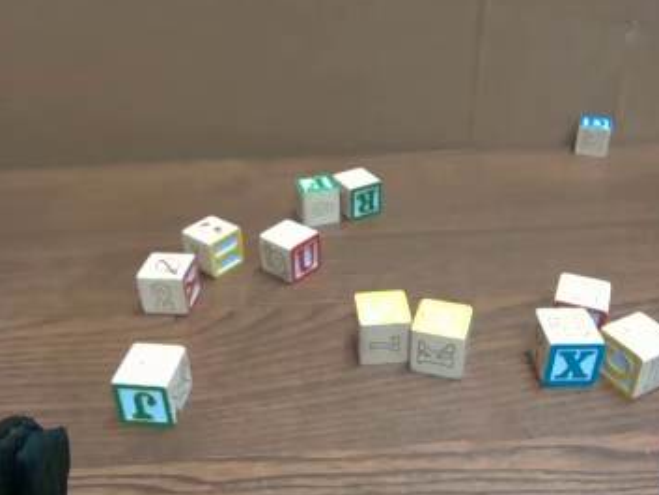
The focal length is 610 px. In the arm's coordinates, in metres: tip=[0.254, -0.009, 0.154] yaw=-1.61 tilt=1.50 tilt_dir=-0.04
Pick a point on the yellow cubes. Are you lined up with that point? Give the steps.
Yellow cubes: pixel (441, 339)
Where the gripper would land if lowered vertically: below the picture
Gap right in the picture ~ 0.053 m
Gap up in the picture ~ 0.192 m
Picture right, in the arm's axes = (cos(yaw), sin(yaw)) = (cos(-1.61), sin(-1.61)) = (-0.039, -0.999)
Picture up, in the arm's axes = (-sin(yaw), cos(yaw)) = (0.999, -0.039)
Move = gap right * picture right + gap up * picture up = 0.053 * (-0.039, -0.999) + 0.192 * (0.999, -0.039) = (0.190, -0.060) m
Target = tip + move = (0.254, -0.009) + (0.190, -0.060) = (0.444, -0.069) m
Distance to move = sqrt(0.190**2 + (-0.060)**2) = 0.199 m
Lined up (within 0.02 m)? 0.199 >= 0.02, so no
